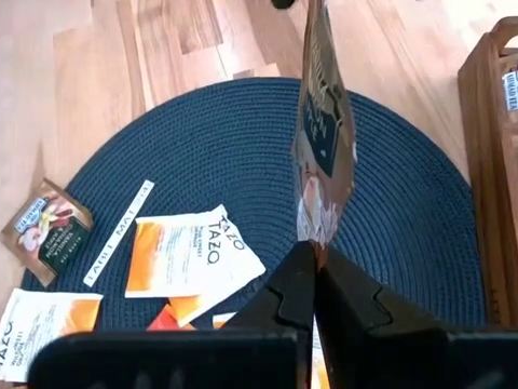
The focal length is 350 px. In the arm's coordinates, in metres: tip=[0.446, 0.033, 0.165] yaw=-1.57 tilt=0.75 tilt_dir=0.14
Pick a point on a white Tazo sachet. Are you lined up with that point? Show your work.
White Tazo sachet: at (45, 314)
Where the gripper would land if lowered vertically: (326, 301)
Gap right in the picture: about -0.215 m
Gap up in the picture: about -0.010 m
Picture right, in the arm's axes = (cos(yaw), sin(yaw)) = (cos(-1.57), sin(-1.57)) = (0.001, -1.000)
Picture up, in the arm's axes = (-sin(yaw), cos(yaw)) = (1.000, 0.001)
Move = gap right * picture right + gap up * picture up = -0.215 * (0.001, -1.000) + (-0.010) * (1.000, 0.001) = (-0.010, 0.215) m
Goal = tip + move = (0.446, 0.033) + (-0.010, 0.215) = (0.436, 0.248) m
Length of the move = sqrt((-0.010)^2 + 0.215^2) = 0.215 m
Lined up (within 0.02 m)? 0.215 >= 0.02, so no
